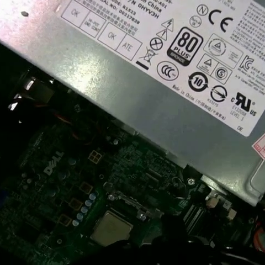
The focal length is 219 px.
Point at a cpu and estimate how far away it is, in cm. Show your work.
Position in the image: (111, 227)
Opposite edges: (103, 246), (120, 217)
Size in pixels = √((120 − 103)² + (246 − 217)²) = 34 px
Real size ≈ 3.4 cm
Distance from the camera = focal length × real size / size in pixels = 219 × 3.4 / 34 = 21.9 cm
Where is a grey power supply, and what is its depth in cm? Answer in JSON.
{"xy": [165, 66], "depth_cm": 7.5}
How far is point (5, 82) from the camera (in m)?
0.158
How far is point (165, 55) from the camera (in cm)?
7.5
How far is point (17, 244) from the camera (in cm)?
21.1
